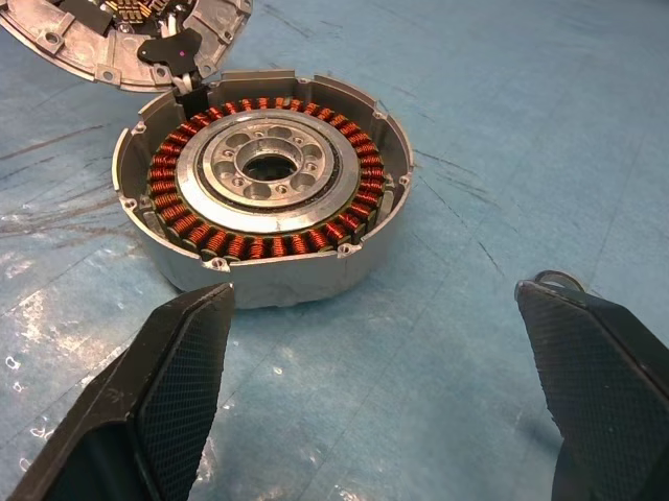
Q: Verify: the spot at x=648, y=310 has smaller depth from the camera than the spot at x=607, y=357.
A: no
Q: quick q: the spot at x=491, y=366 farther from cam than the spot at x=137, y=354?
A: yes
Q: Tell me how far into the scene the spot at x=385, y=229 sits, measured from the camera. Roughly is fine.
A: 14 cm
